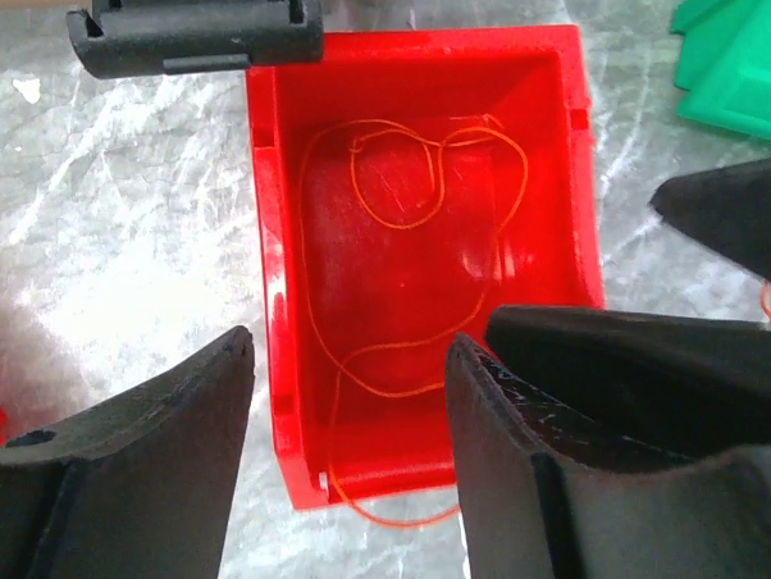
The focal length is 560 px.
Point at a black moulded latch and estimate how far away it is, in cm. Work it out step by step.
Position in the image: (183, 18)
Edges: (67, 21), (320, 21)
Apparent size = 320 - 67 = 253 px
Real size: about 4.9 cm
Depth = focal length * real size / apparent size = 560 * 4.9 / 253 = 10.8 cm
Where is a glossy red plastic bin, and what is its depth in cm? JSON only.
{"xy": [420, 233], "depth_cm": 26.6}
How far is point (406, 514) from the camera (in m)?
0.267
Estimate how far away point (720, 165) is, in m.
0.289
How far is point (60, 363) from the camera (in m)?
0.249
